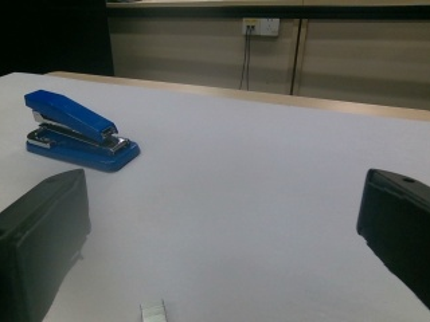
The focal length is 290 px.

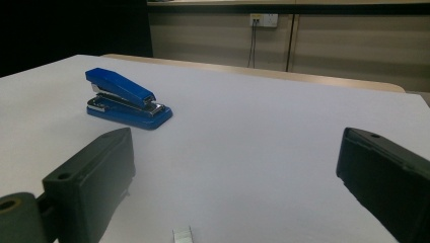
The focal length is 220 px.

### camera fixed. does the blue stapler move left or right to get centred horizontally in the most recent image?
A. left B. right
B

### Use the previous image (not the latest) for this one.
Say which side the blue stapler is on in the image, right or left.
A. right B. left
B

